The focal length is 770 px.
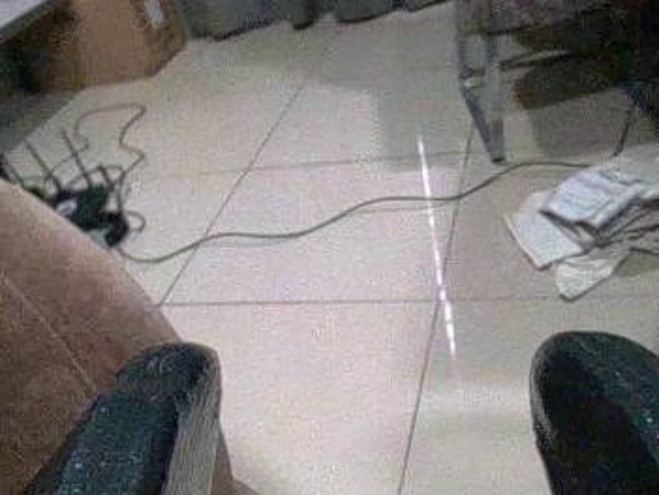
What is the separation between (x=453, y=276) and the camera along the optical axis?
1.340m

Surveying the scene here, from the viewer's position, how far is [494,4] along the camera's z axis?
142.3 centimetres

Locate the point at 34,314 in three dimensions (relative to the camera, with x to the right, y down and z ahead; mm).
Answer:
(-191, 43, 491)

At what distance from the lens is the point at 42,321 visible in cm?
49.1

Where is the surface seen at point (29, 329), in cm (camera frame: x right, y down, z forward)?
(-19.4, 5.3, 48.9)

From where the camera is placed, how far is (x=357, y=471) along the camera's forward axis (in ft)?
3.402

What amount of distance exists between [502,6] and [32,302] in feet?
3.784

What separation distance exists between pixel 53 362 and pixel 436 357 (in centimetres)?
78.4

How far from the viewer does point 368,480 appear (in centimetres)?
101.7

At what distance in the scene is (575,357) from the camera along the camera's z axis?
3.61 inches

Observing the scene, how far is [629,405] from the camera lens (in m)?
0.077

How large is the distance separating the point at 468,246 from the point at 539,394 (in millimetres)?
1316

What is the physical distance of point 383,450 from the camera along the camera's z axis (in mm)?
1056

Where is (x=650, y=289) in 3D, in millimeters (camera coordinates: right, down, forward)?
(500, 67, 1205)

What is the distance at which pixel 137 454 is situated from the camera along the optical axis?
0.222 ft
